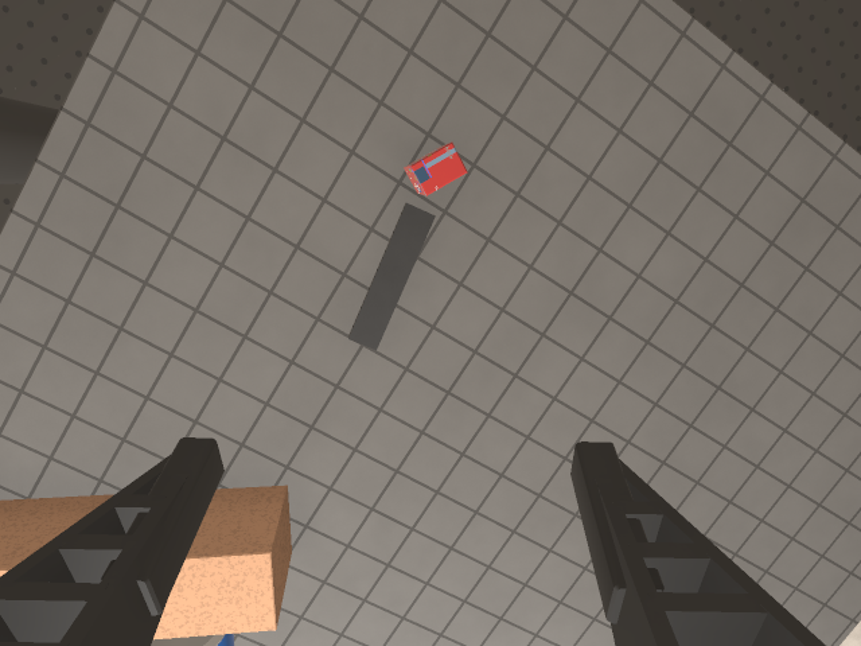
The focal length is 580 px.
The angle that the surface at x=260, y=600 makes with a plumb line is 90°.
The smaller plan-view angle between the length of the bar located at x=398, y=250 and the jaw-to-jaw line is 66°.
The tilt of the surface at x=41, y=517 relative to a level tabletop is 90°.
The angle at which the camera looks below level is 75°.
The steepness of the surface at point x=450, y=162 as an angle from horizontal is 0°.
